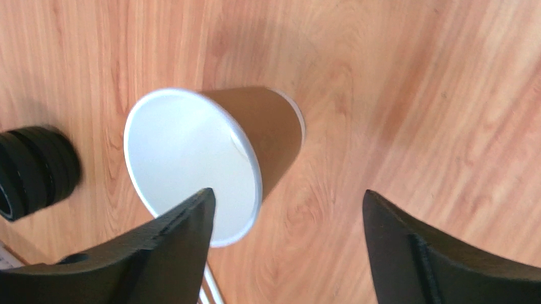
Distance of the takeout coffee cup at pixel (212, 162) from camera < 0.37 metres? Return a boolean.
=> true
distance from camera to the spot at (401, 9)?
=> around 0.185 metres
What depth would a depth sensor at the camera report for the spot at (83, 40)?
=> around 0.312 metres
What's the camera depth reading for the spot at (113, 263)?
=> around 0.069 metres
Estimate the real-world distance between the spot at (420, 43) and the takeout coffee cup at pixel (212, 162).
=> around 0.135 metres
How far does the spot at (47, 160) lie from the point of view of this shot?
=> around 0.347 metres
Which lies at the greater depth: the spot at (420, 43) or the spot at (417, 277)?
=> the spot at (420, 43)
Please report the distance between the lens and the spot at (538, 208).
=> around 0.183 metres
